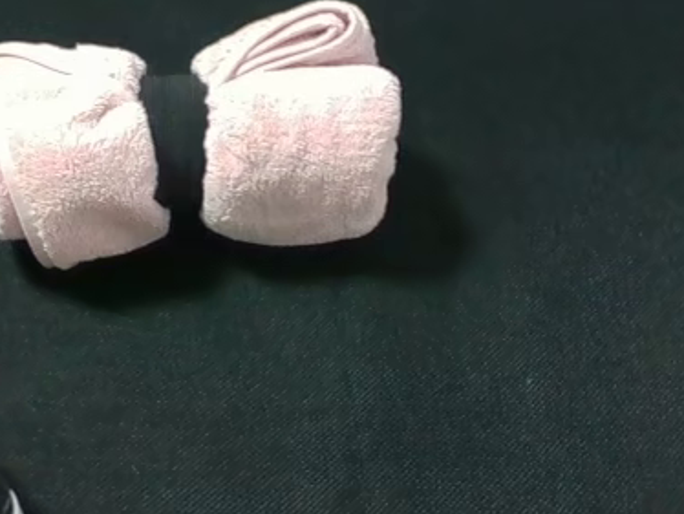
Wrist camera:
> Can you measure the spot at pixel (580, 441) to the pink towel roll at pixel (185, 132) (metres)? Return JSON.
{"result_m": 0.202}
